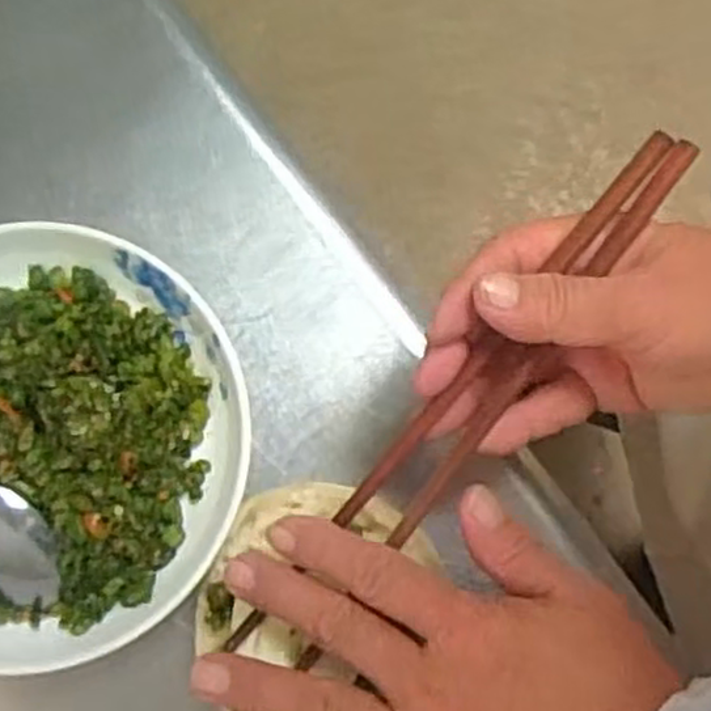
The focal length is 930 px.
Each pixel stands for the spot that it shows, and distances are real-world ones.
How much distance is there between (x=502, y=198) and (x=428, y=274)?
0.154 metres

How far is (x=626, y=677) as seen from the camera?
0.284 meters

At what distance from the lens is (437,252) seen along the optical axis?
3.971 feet

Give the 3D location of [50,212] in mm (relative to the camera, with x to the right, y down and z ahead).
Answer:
(-140, -66, 423)

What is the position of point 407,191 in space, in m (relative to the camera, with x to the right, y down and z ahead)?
(0.070, -0.218, 1.238)

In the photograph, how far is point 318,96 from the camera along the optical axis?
4.125 ft

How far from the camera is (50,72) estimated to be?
43.8cm

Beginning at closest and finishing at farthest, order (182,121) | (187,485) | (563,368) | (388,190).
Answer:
1. (563,368)
2. (187,485)
3. (182,121)
4. (388,190)

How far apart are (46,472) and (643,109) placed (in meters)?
1.084

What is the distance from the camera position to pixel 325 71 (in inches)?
49.75

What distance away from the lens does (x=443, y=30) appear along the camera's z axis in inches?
50.57

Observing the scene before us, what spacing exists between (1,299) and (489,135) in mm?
970

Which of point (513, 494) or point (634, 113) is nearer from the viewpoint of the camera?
point (513, 494)

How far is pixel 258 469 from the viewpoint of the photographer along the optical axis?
40.6 cm

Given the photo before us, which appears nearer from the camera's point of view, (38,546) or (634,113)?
(38,546)

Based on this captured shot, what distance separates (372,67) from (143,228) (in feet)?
3.021

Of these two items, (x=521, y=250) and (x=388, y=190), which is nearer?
(x=521, y=250)

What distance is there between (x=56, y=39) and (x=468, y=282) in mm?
249

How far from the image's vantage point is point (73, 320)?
38.7 cm

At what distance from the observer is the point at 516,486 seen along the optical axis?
0.408 metres

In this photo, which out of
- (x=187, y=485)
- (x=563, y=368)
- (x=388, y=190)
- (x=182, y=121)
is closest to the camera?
(x=563, y=368)

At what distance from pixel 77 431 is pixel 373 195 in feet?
2.918

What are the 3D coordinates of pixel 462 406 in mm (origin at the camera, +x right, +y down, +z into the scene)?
(39, 19, 346)
